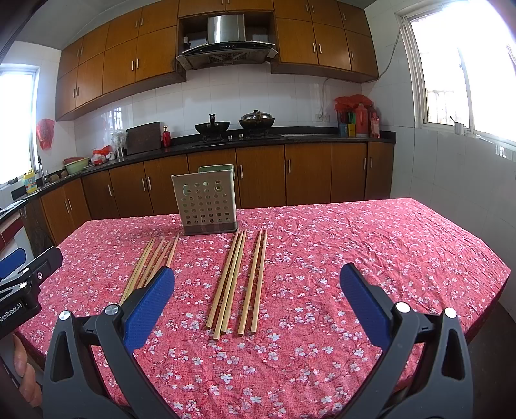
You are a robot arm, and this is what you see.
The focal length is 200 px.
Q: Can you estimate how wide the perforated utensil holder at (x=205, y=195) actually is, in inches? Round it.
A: Around 5 inches
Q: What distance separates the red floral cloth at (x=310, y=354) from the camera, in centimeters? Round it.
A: Around 17 centimeters
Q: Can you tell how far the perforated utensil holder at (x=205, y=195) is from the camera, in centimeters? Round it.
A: Around 41 centimeters
